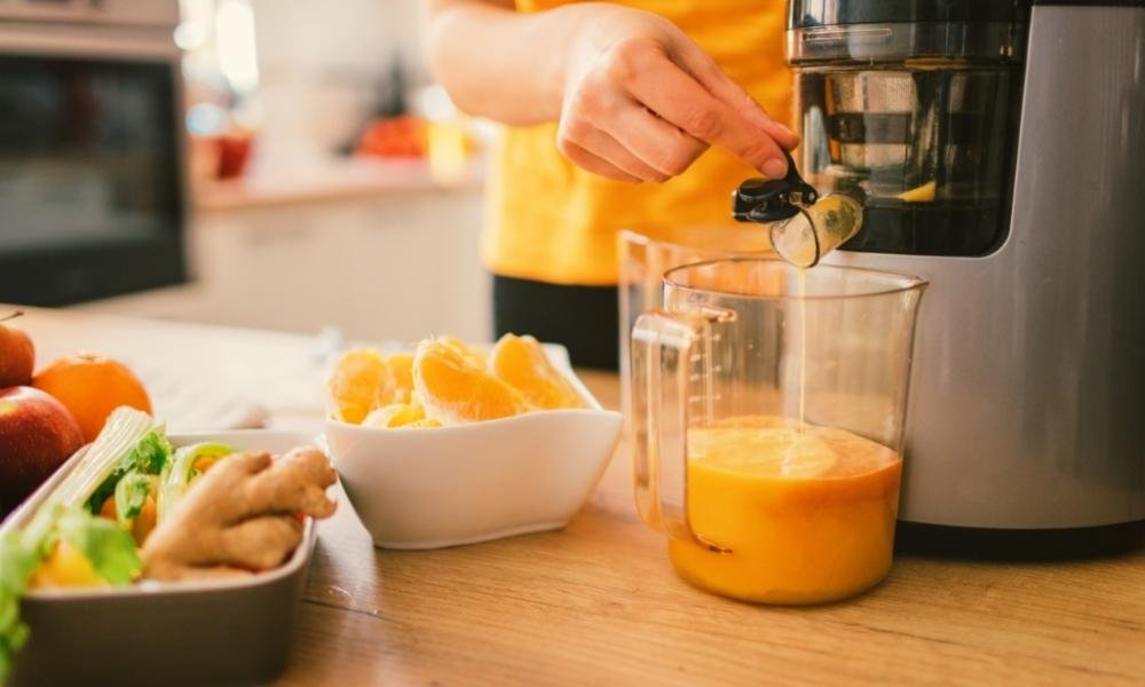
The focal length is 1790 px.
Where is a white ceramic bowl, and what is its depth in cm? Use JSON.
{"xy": [474, 473], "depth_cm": 85.9}
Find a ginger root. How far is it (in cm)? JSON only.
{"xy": [241, 515], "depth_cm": 73.3}
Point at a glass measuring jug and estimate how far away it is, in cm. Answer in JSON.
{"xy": [775, 424], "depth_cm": 84.7}
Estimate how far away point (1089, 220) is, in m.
0.832
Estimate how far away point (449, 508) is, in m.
0.862
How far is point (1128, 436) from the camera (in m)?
0.855
